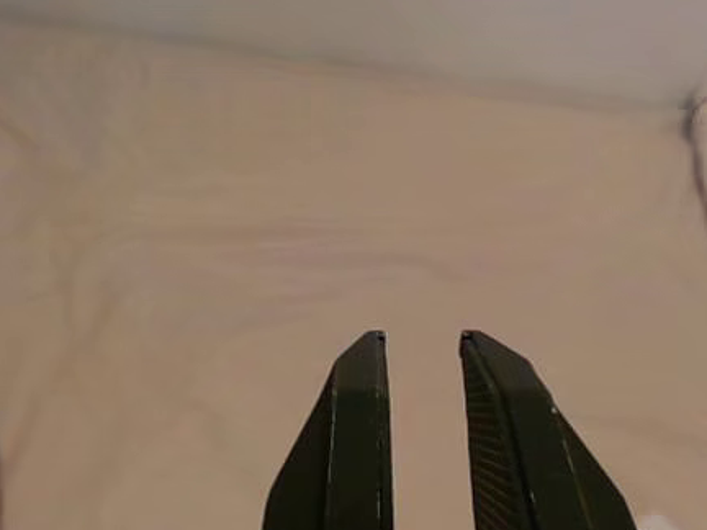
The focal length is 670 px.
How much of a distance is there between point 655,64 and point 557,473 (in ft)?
2.873

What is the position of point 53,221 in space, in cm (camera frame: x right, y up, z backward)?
(-28.5, 4.1, -63.4)

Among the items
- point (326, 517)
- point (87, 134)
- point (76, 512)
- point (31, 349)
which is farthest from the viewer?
point (87, 134)

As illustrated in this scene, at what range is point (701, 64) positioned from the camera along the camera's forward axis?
0.818m

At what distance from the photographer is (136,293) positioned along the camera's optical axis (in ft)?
1.874

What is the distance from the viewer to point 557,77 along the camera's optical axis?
85.5cm

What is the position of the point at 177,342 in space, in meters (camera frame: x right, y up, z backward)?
(-0.141, -0.062, -0.533)

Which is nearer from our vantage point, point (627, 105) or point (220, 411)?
point (220, 411)

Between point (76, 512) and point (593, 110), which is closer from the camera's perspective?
point (76, 512)

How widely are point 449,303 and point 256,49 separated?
0.507 m

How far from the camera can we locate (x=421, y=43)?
0.858m

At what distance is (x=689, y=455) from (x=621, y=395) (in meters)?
0.064

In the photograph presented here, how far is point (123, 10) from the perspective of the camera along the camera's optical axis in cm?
90.3

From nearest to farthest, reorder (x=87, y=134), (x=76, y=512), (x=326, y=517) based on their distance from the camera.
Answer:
(x=326, y=517), (x=76, y=512), (x=87, y=134)

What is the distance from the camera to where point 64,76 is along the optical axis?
0.835m

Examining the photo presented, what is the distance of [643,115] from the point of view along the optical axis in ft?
2.745

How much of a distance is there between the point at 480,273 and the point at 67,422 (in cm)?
36.3

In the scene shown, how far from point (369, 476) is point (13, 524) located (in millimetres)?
427

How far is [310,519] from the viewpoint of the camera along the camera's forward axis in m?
0.071

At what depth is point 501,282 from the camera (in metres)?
0.602

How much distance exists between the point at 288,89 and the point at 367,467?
811 millimetres

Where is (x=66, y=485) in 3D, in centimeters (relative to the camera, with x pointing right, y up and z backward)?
(-18.9, -14.5, -43.7)

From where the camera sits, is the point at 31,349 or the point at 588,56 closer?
the point at 31,349
